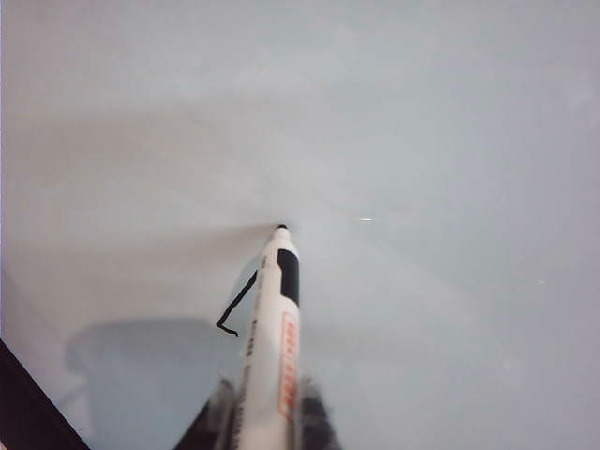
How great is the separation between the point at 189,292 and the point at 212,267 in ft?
0.063

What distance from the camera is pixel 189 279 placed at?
0.741 ft

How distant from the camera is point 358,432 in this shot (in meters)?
0.224

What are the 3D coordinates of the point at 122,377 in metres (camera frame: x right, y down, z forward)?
(-0.111, 0.093, 0.260)

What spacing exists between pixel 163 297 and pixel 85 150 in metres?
0.090

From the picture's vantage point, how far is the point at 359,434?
0.224 m

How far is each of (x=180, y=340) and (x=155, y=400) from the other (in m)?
0.048

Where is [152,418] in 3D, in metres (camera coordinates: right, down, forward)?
(-0.092, 0.118, 0.258)

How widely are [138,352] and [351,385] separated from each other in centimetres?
12.4

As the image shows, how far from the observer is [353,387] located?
8.58 inches

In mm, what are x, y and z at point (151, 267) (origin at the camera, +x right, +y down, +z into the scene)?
(-83, 24, 231)

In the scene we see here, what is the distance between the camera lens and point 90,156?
230 millimetres

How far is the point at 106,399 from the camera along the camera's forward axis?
0.897 feet

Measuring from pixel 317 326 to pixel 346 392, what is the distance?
0.125ft

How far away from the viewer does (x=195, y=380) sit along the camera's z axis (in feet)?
0.781

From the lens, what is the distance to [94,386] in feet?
0.902

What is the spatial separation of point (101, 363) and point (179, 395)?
5.9 centimetres

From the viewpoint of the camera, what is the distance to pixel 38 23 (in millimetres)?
226
